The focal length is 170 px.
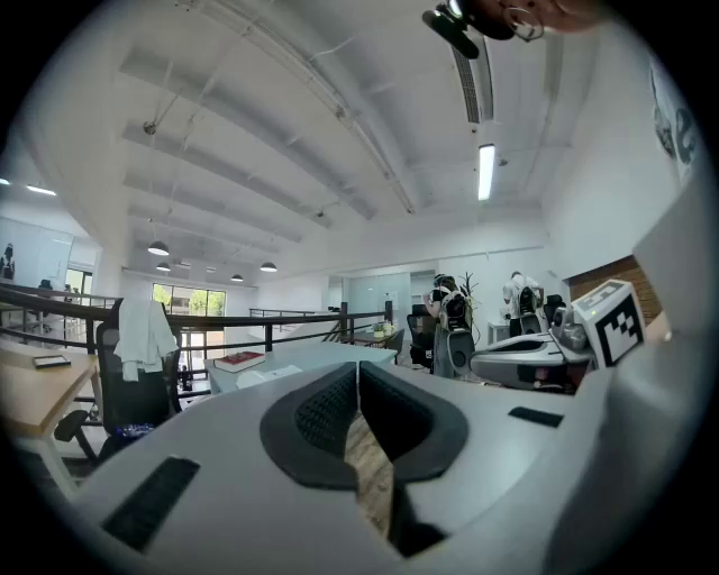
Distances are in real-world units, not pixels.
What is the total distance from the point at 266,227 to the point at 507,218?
6381 mm

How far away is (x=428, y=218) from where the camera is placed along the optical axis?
3.908m

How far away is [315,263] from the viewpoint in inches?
218.03

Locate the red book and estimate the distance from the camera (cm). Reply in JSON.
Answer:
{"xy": [238, 359], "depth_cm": 80.4}

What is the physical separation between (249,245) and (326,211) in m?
3.042

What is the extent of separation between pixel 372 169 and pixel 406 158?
0.680 metres

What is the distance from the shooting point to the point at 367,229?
4.753 metres

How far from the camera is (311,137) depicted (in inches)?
84.80

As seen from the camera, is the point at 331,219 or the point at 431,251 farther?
the point at 331,219

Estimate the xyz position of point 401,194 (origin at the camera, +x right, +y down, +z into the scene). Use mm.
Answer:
(913, -1854, 3281)

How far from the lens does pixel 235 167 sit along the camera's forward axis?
2529 mm

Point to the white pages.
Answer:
[284, 371]

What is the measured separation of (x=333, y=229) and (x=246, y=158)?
328.0cm

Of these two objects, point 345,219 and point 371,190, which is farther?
point 345,219

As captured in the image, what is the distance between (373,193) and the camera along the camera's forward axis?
370.8 centimetres

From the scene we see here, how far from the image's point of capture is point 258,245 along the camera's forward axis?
216.32 inches

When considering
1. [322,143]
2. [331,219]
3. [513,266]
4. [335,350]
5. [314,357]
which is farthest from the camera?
[331,219]

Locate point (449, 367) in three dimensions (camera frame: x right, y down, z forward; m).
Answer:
(0.980, 0.916, 1.571)

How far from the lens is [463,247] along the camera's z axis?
3409 millimetres
